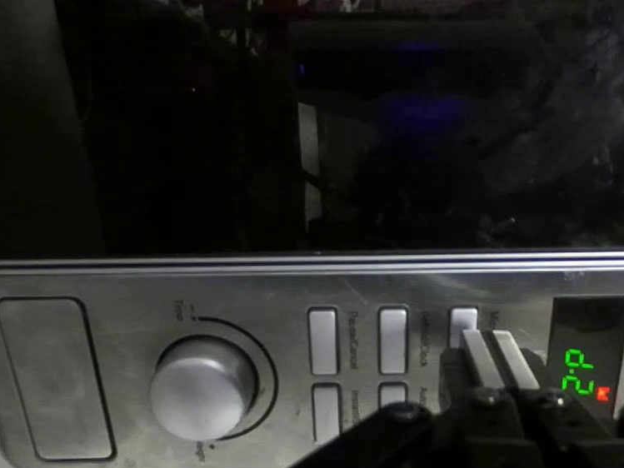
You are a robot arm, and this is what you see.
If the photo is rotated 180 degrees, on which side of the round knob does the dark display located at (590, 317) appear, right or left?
left
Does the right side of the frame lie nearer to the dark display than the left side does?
yes
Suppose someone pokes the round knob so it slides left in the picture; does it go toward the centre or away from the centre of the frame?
away from the centre
